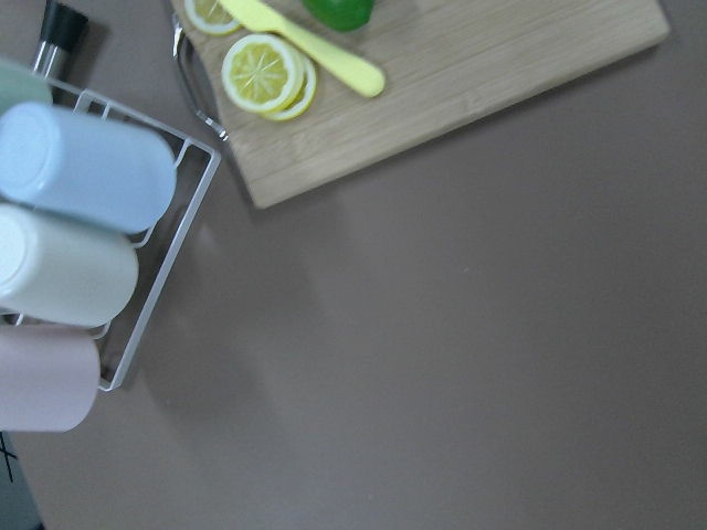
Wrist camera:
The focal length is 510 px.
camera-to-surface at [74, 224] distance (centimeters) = 31.6
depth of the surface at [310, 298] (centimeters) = 41.9
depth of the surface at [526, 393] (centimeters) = 39.5
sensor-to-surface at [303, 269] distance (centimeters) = 41.9
